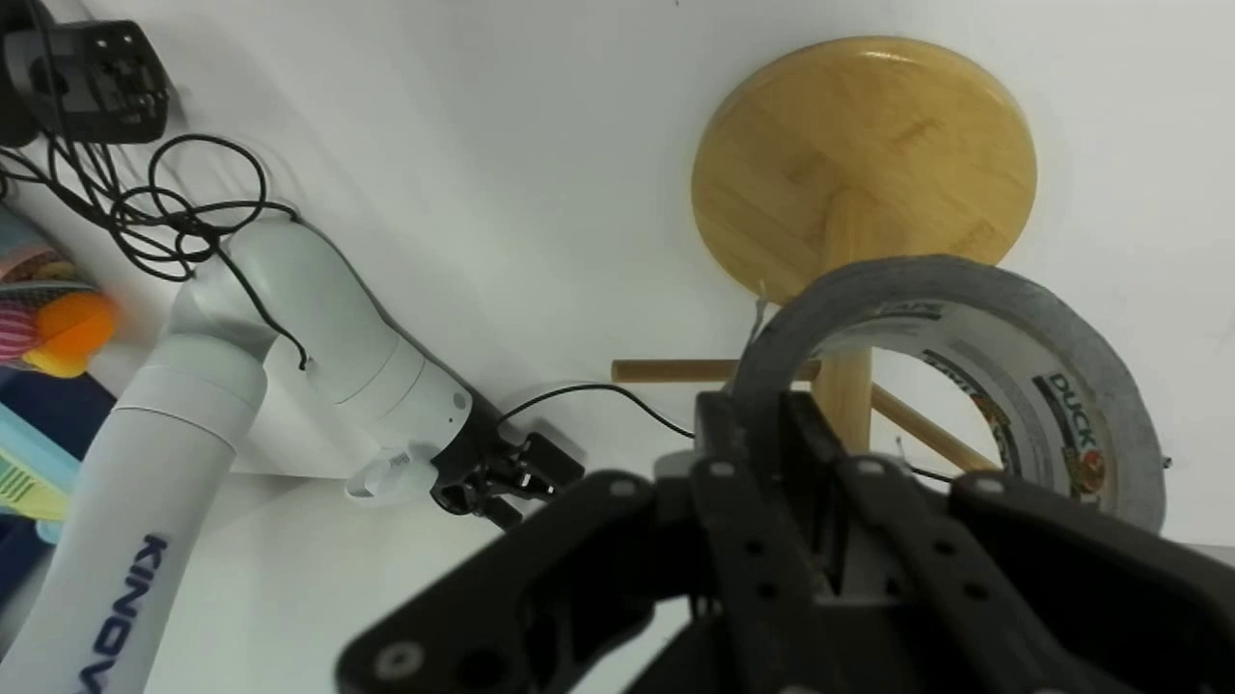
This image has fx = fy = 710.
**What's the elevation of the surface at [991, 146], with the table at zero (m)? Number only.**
0.018

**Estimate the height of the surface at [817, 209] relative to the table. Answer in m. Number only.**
0.021

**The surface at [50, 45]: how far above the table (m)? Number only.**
0.039

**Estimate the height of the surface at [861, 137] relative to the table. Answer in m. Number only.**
0.019

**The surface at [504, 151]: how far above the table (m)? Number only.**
0.000

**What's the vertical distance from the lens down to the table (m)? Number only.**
0.318

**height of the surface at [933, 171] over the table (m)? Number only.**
0.019

